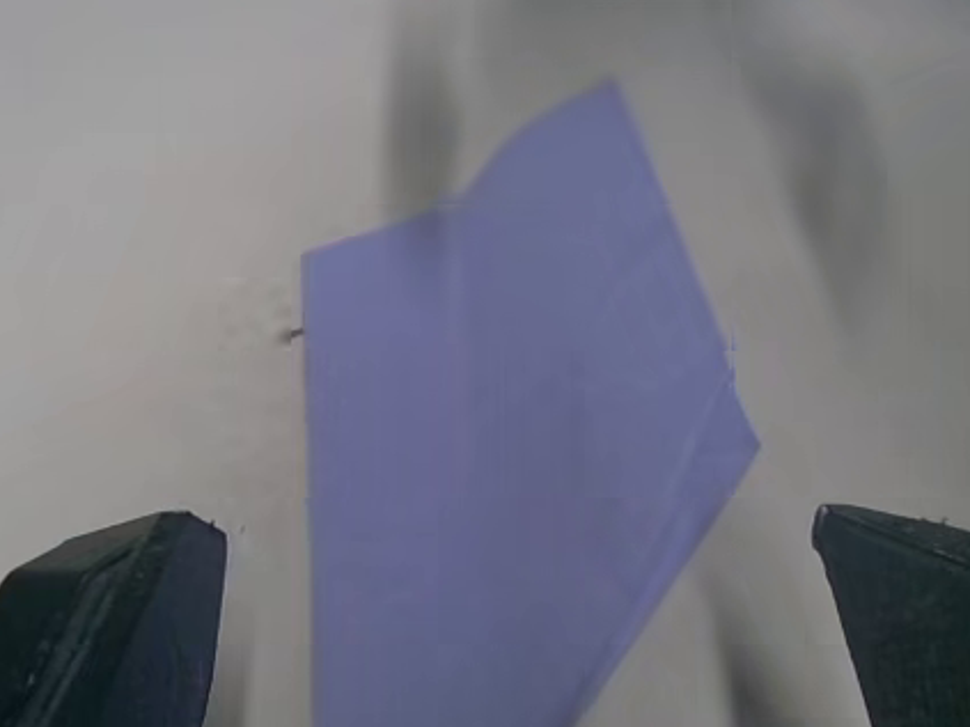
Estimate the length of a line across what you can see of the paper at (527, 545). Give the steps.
Real size ≈ 5.9 cm
Edges: (314, 551), (699, 541)
Size in the image = √((699 − 314)² + (551 − 541)²) = 385 px
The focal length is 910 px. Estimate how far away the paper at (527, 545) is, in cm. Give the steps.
Depth = focal length × real size ÷ size in the image = 910 × 5.9 ÷ 385 = 13.9 cm
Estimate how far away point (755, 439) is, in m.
0.143
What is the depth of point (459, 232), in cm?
18.5
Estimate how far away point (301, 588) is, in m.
0.139
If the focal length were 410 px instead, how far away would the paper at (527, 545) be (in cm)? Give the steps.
Depth = focal length × real size ÷ size in the image = 410 × 5.9 ÷ 385 = 6.3 cm
